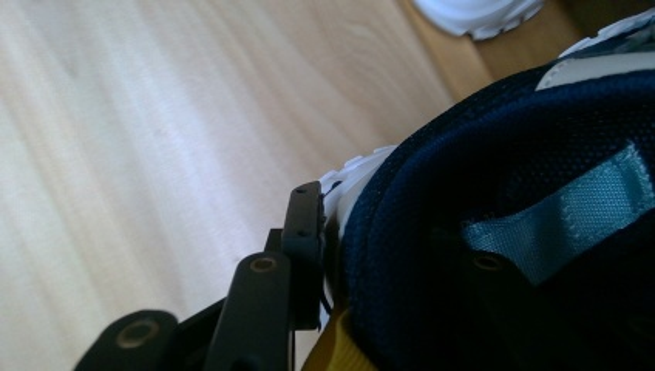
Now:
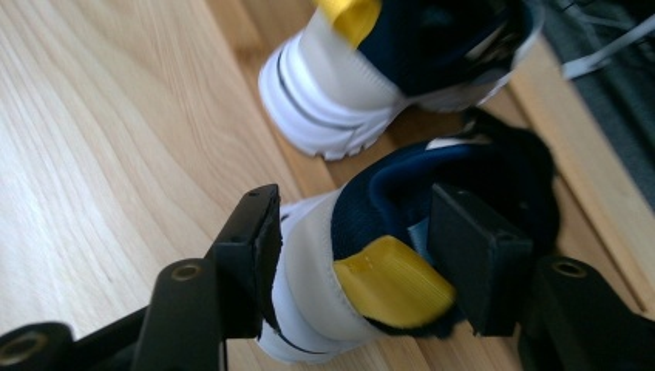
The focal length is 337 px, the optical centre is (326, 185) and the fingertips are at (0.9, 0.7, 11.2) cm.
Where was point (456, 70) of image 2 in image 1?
out of view
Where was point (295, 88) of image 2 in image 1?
out of view
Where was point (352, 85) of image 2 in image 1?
out of view
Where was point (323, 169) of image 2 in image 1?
[471, 51]
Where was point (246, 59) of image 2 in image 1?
out of view
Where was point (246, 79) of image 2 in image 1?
out of view
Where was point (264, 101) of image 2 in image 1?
out of view
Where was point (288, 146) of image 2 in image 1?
[430, 28]
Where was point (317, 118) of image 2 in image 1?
out of view
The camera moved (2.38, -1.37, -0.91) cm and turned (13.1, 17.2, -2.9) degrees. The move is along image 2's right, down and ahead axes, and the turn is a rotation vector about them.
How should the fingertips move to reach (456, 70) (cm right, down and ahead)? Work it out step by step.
Same point in image 1: out of view, so can't triangulate
Estimated depth ≈ 15.2 cm
Right of the camera = (x − centre x) × depth / focal length = (456 − 326) × 15.2 / 337 = 5.9 cm
Down from the camera = (y − centre y) × depth / focal length = (70 − 185) × 15.2 / 337 = -5.2 cm
From the fingertips = (right, down, depth) − fingertips = (5.9, -5.2, 15.2) − (0.9, 0.7, 11.2) = (5.0, -5.9, 4.0) cm
If I closed now, would that point be between the fingertips? no
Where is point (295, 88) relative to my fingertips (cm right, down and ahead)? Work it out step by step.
Same point in image 1: out of view, so can't triangulate
Estimated depth ≈ 18.4 cm
Right of the camera = (x − centre x) × depth / focal length = (295 − 326) × 18.4 / 337 = -1.7 cm
Down from the camera = (y − centre y) × depth / focal length = (88 − 185) × 18.4 / 337 = -5.3 cm
From the fingertips = (right, down, depth) − fingertips = (-1.7, -5.3, 18.4) − (0.9, 0.7, 11.2) = (-2.6, -6.0, 7.2) cm
If I closed now, would that point be between the fingertips? no
